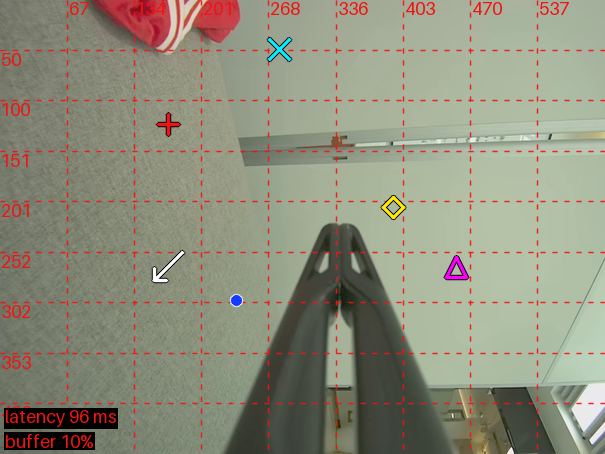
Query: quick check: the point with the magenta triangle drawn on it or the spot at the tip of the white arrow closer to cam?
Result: Out of the point with the magenta triangle drawn on it and the spot at the tip of the white arrow, closest to the camera is the spot at the tip of the white arrow.
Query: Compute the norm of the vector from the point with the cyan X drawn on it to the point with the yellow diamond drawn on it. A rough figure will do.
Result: The distance separating the point with the cyan X drawn on it and the point with the yellow diamond drawn on it is roughly 18 in.
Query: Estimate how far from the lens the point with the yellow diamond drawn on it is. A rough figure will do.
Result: The camera is separated from the point with the yellow diamond drawn on it by 31 in.
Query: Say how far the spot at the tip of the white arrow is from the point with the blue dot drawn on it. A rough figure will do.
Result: Going straight from the spot at the tip of the white arrow to the point with the blue dot drawn on it covers 6 in.
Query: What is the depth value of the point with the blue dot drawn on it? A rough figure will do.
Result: Along the camera's viewing axis, the point with the blue dot drawn on it is 14 in out.
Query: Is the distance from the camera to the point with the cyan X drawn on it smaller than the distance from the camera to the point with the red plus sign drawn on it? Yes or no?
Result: No.
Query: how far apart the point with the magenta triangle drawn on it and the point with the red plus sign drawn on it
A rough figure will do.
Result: Measured in 3D, the distance from the point with the magenta triangle drawn on it to the point with the red plus sign drawn on it is 34 in.
